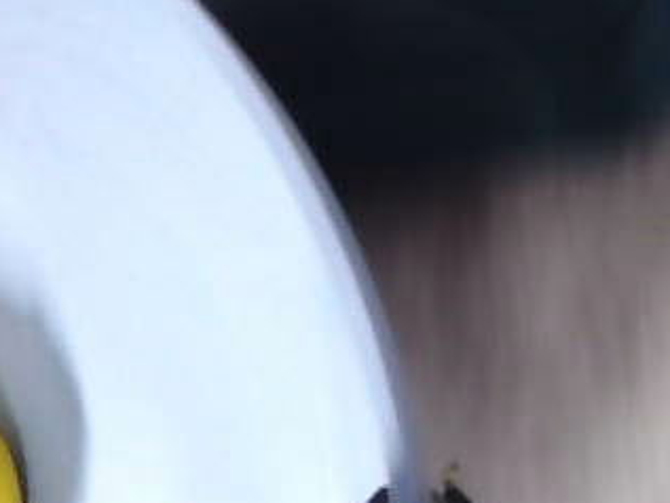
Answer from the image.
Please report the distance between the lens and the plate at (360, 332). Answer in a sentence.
In this image, the depth of the plate at (360, 332) is roughly 13.6 cm.

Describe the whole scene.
A large, white, rounded object that looks like a plate fills the left side, with a bit of something yellow at the lower-left corner. To the right is a brownish surface, with a very dark area above it. Small dark tips show at the bottom edge.

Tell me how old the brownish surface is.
I can't tell the age of the surface from this photo.

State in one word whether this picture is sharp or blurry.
Blurry

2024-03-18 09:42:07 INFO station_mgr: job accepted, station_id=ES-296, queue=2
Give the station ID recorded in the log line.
ES-296

